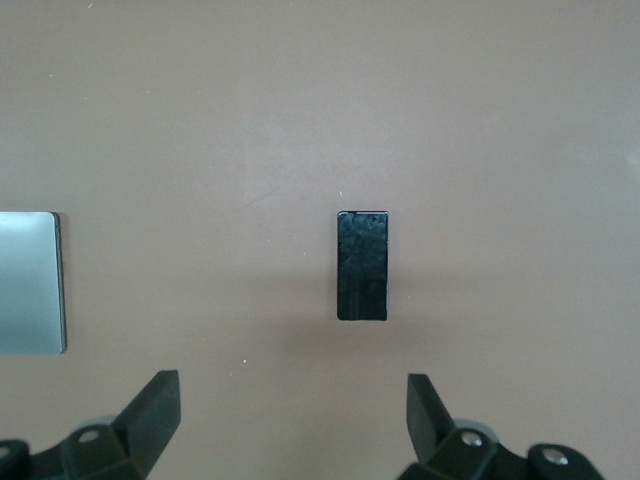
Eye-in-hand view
[request] whats the distance to the phone located at (363, 230) from the gripper fingers
(1) 27 centimetres
(2) 18 centimetres
(3) 40 centimetres
(4) 12 centimetres
[reply] (3) 40 centimetres
